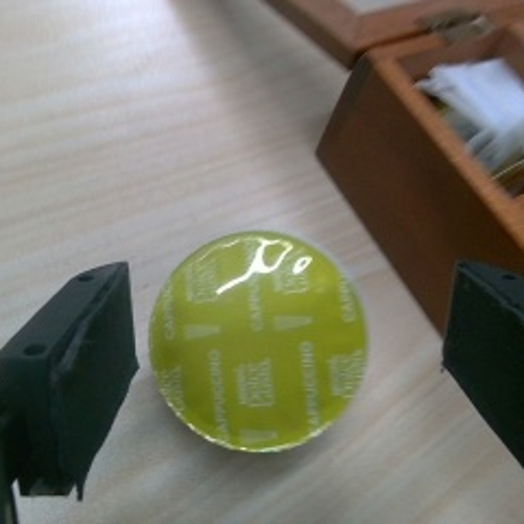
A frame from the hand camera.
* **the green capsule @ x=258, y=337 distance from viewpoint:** 108 mm
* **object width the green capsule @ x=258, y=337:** 45 mm
